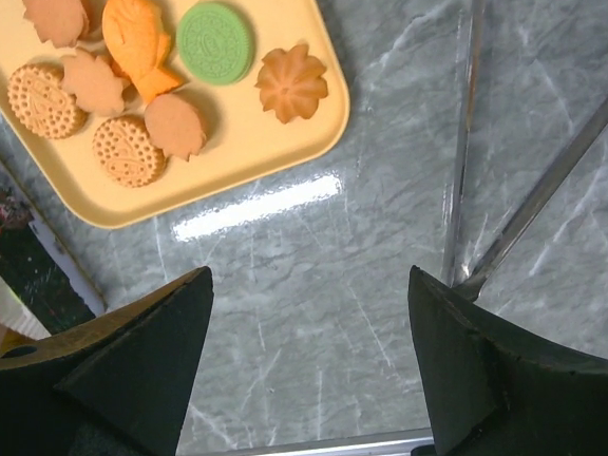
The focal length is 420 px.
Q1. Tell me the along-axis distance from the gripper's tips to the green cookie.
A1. 148 mm

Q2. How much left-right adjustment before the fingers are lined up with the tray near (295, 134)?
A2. 13 mm to the left

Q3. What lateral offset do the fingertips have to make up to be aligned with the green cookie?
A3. 56 mm to the left

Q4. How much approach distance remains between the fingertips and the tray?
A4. 130 mm

